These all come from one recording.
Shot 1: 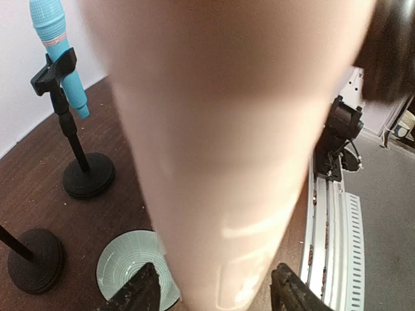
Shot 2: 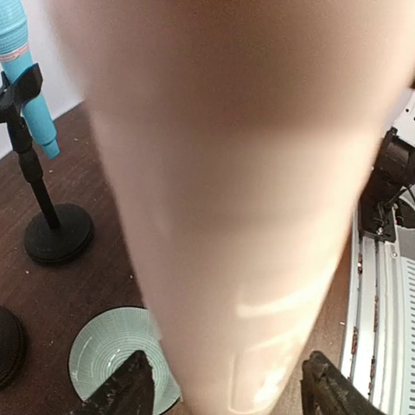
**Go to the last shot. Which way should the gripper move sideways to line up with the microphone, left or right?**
Left

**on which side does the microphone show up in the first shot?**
Left

